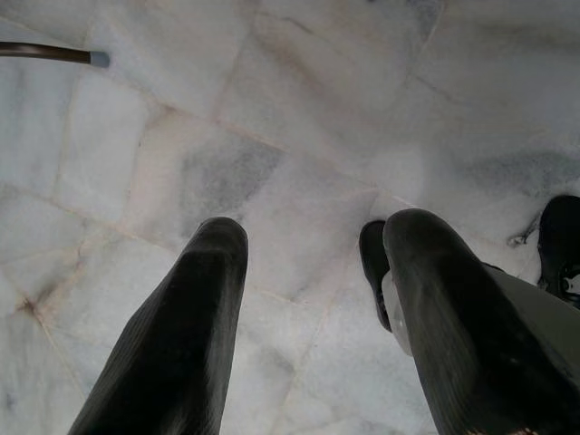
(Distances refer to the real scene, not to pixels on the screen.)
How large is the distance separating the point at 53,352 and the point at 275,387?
0.457 m

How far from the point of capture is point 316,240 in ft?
2.117

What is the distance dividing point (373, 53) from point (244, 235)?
60.5cm

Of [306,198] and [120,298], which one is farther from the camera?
[120,298]

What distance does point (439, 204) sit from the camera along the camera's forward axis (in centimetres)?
61.7

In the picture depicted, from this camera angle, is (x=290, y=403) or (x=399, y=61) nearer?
(x=399, y=61)

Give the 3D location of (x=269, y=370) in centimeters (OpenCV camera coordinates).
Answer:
(-4.3, 28.1, 67.8)

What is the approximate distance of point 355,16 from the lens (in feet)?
2.027

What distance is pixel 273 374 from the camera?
0.678m

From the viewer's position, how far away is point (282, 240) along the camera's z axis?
653 millimetres

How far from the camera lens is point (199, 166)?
67.1 centimetres

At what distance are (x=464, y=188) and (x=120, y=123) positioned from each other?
2.036ft

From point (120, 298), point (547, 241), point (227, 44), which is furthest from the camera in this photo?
point (120, 298)

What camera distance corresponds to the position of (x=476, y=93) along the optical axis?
1.985 ft

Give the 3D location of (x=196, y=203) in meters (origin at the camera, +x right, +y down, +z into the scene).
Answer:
(-0.176, -0.024, 0.677)

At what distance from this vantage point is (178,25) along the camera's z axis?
65.8 centimetres

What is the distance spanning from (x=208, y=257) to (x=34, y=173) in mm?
813

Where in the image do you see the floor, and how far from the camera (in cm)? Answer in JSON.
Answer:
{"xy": [273, 119], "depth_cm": 64.6}
